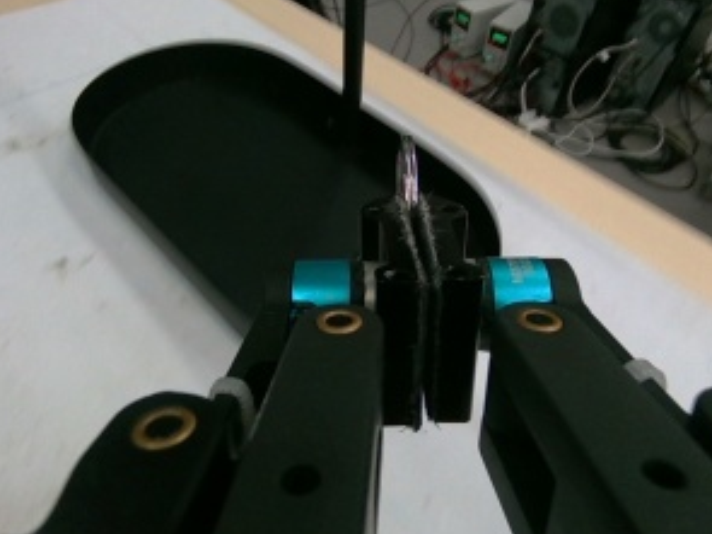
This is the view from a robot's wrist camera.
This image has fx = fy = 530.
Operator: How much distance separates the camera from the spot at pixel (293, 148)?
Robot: 352 millimetres
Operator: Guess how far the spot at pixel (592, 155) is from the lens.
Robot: 1388 millimetres
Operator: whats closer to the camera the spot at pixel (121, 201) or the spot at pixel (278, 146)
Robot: the spot at pixel (121, 201)
